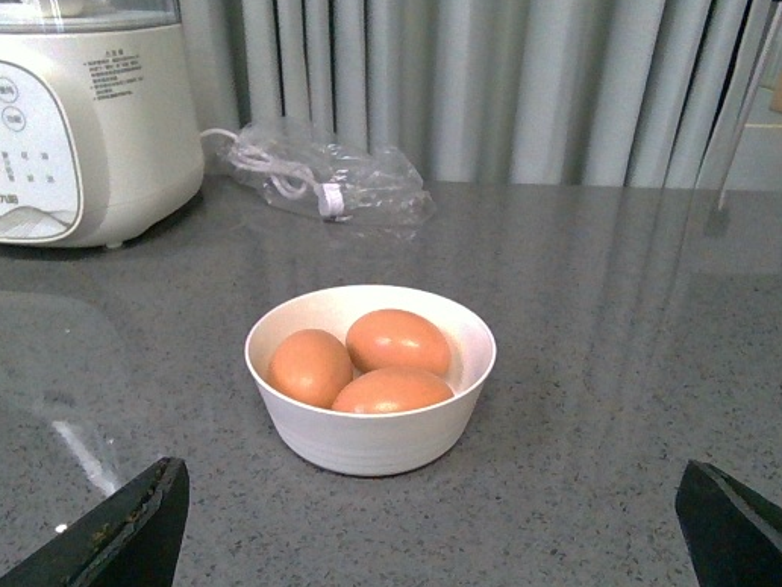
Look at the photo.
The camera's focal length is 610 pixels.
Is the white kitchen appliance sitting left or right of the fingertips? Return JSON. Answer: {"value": "left"}
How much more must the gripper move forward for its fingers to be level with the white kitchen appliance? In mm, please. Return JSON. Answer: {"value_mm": 367}
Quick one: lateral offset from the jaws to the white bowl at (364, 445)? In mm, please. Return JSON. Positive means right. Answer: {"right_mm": -12}
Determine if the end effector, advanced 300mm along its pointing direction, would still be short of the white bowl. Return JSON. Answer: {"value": false}
